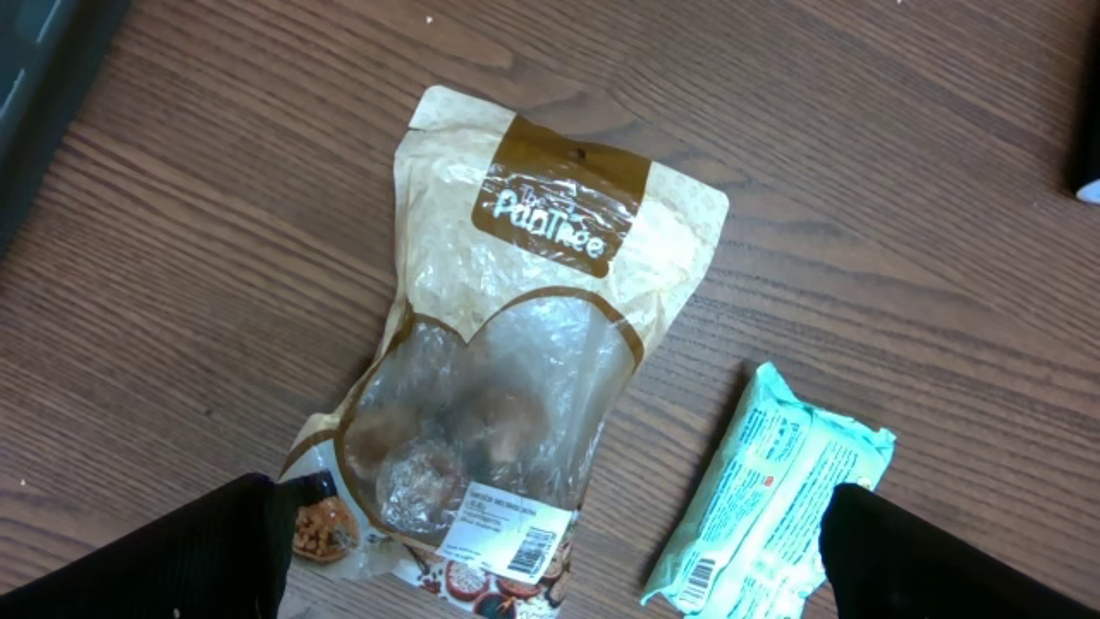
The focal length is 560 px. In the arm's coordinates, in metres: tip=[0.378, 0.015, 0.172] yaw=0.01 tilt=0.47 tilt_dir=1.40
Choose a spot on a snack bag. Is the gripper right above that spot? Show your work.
Snack bag: at (559, 232)
Spot straight below the gripper: (517, 390)
Offset right in the image ≈ 0.018 m
Offset up in the image ≈ 0.070 m
Image right, in the arm's axes = (cos(yaw), sin(yaw)) = (cos(0.01), sin(0.01)) = (1.000, 0.010)
Image up, in the arm's axes = (-sin(yaw), cos(yaw)) = (-0.010, 1.000)
Move = offset right × image right + offset up × image up = 0.018 × (1.000, 0.010) + 0.070 × (-0.010, 1.000) = (0.017, 0.070) m
Goal = tip + move = (0.378, 0.015) + (0.017, 0.070) = (0.395, 0.085) m
Length of the move = √(0.017² + 0.070²) = 0.072 m
Lined up (within 0.02 m)? 0.072 ≥ 0.02, so no
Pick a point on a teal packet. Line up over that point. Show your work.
Teal packet: at (739, 569)
Spot straight below the gripper: (517, 390)
Offset right in the image ≈ 0.106 m
Offset up in the image ≈ -0.086 m
Image right, in the arm's axes = (cos(yaw), sin(yaw)) = (cos(0.01), sin(0.01)) = (1.000, 0.010)
Image up, in the arm's axes = (-sin(yaw), cos(yaw)) = (-0.010, 1.000)
Move = offset right × image right + offset up × image up = 0.106 × (1.000, 0.010) + (-0.086) × (-0.010, 1.000) = (0.107, -0.085) m
Goal = tip + move = (0.378, 0.015) + (0.107, -0.085) = (0.485, -0.070) m
Length of the move = √(0.107² + (-0.085)²) = 0.137 m
Lined up already (within 0.02 m)? 0.137 ≥ 0.02, so no
